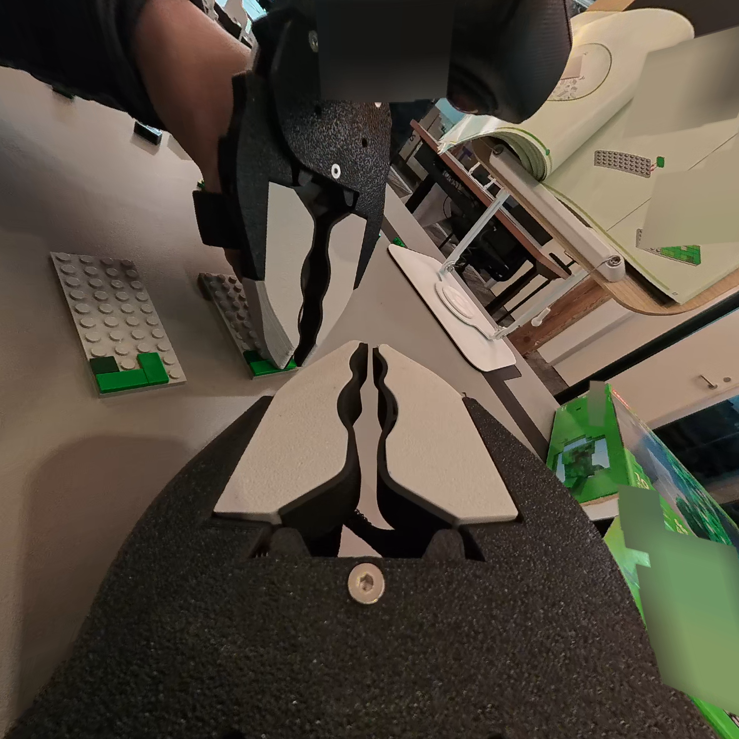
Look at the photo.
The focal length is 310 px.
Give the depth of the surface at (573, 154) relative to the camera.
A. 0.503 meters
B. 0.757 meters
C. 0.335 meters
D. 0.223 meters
C
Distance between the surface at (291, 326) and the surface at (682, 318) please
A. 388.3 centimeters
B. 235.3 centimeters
A
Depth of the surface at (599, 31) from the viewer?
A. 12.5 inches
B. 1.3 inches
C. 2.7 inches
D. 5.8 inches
A
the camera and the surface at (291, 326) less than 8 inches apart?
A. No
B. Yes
B
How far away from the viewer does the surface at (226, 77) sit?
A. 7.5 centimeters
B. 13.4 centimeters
B
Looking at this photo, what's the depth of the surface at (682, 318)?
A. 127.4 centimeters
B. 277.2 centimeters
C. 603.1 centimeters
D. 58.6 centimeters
B
